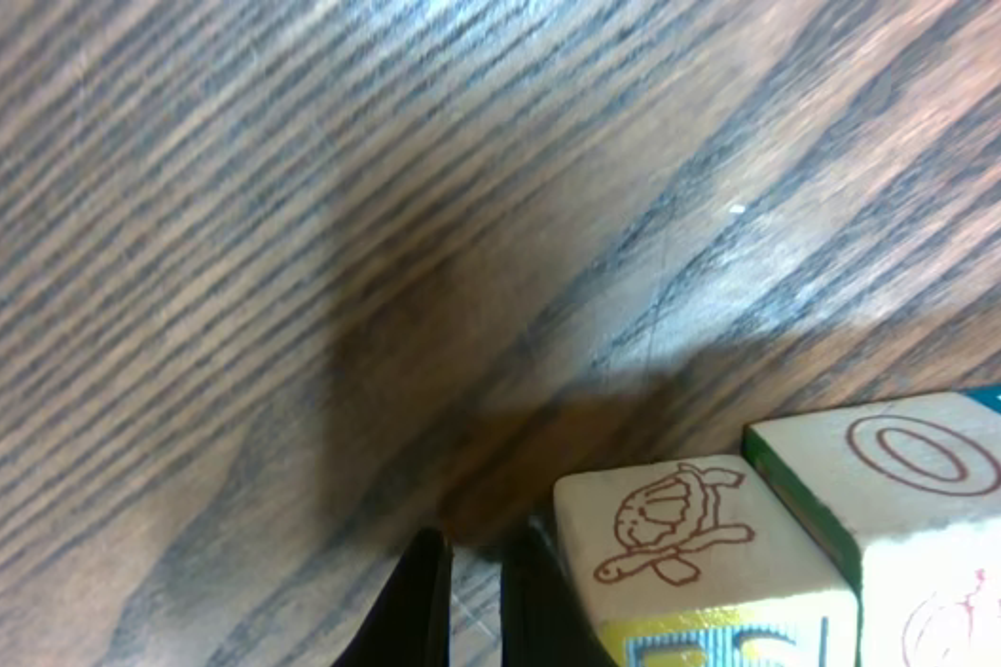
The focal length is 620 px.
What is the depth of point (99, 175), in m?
0.082
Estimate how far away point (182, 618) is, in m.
0.106
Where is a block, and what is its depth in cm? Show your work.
Location: (717, 597)
Opposite edges: (567, 568), (835, 568)
Size in pixels = 835 - 567 = 268 px
True size ≈ 3.1 cm
Distance from the camera = focal length · true size / size in pixels = 620 · 3.1 / 268 = 7.2 cm
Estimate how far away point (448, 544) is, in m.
0.099
